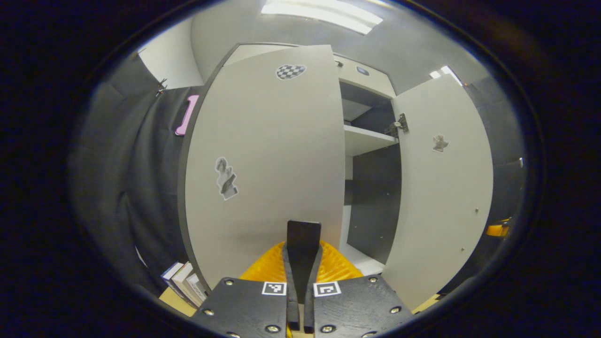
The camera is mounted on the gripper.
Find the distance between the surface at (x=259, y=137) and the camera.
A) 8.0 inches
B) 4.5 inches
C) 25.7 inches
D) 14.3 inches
A)
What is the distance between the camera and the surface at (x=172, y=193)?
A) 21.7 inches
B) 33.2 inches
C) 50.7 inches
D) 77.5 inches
A)
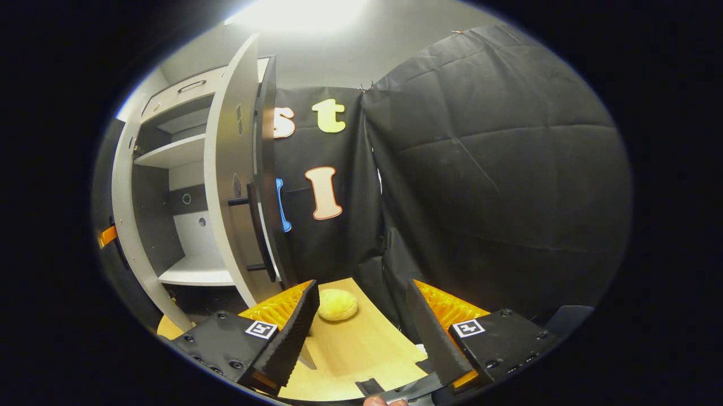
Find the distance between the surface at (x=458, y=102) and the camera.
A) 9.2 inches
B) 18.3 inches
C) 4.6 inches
B)
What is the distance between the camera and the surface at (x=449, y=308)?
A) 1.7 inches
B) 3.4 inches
B)
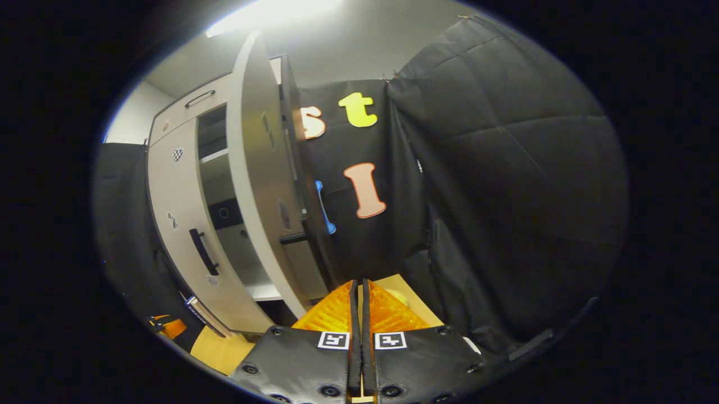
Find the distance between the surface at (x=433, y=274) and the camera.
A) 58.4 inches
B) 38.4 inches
B)
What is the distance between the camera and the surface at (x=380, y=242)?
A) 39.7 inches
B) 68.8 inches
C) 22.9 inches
A)
